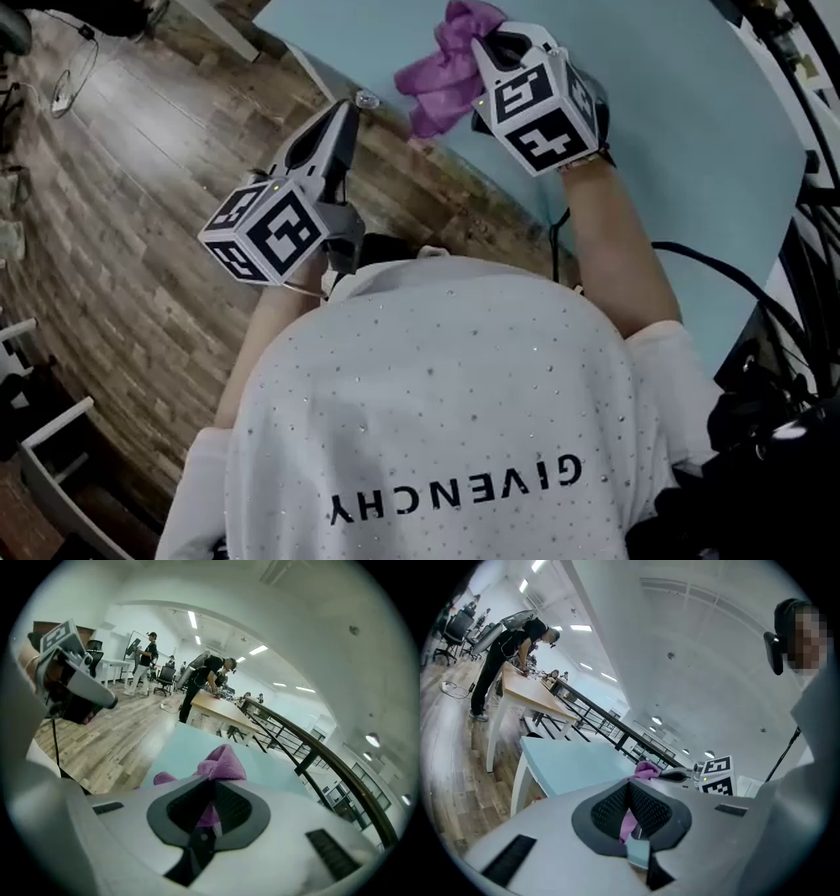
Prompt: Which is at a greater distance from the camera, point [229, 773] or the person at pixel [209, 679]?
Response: It's the person at pixel [209, 679].

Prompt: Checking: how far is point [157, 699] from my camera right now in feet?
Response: Somewhere near 9 feet.

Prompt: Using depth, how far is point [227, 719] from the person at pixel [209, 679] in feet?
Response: I get 3 feet.

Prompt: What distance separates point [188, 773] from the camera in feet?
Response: Looks like 1 foot.

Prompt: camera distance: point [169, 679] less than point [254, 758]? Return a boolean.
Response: false

